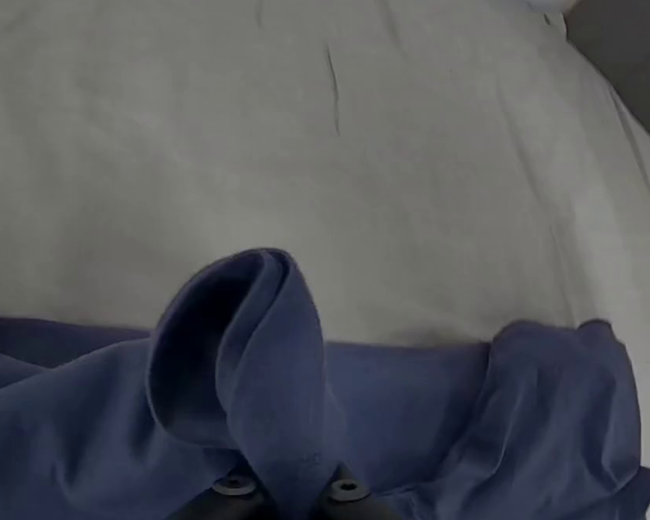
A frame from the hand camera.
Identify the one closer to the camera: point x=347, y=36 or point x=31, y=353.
point x=31, y=353
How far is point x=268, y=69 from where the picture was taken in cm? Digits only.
30.1
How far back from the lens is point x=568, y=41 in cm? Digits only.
95.5
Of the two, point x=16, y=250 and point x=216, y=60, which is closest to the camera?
point x=16, y=250
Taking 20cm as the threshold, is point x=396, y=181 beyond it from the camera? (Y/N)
Y
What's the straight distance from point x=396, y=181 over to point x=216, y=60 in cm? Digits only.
15.4
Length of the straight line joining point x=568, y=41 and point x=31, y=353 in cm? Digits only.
125.7
